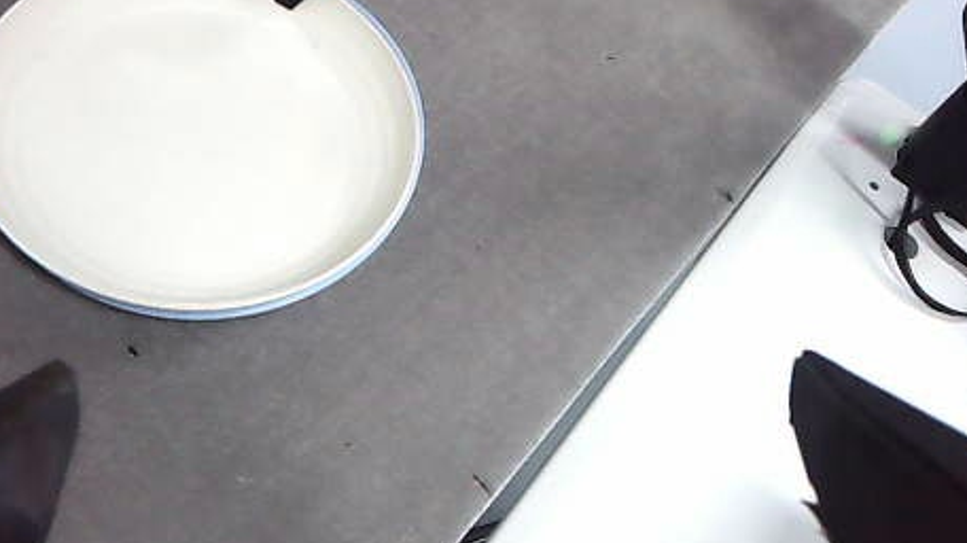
(1) Sideways bump of the white platform with the gripper: trailing edge is left or right, camera view?
Solution: left
(2) Facing the lens head-on, would the white platform be off to your left or right?
Solution: left
(3) If a spotlight crossed the photo starting at the right edge, would it light the white plate @ column 179, row 130 after or before lighting the centre?
Solution: after
(4) If the wrist turned the camera toward the white plate @ column 179, row 130, would it be turning right or left?
Solution: left
